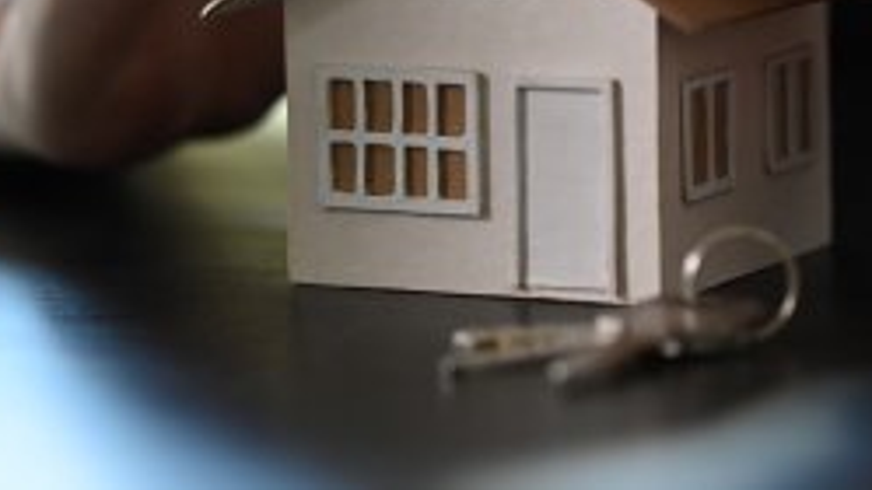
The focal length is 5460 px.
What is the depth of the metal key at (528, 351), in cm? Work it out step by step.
Endpoints: (441, 357), (619, 328)
Real size ≈ 3.1 cm
Apparent size = √((619 - 441)² + (357 - 328)²) = 180 px
Distance from the camera = focal length × real size / apparent size = 5460 × 3.1 / 180 = 94.0 cm
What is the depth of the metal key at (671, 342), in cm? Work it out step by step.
Endpoints: (545, 366), (770, 311)
Real size ≈ 4.0 cm
Apparent size = √((770 - 545)² + (366 - 311)²) = 232 px
Distance from the camera = focal length × real size / apparent size = 5460 × 4.0 / 232 = 94.1 cm
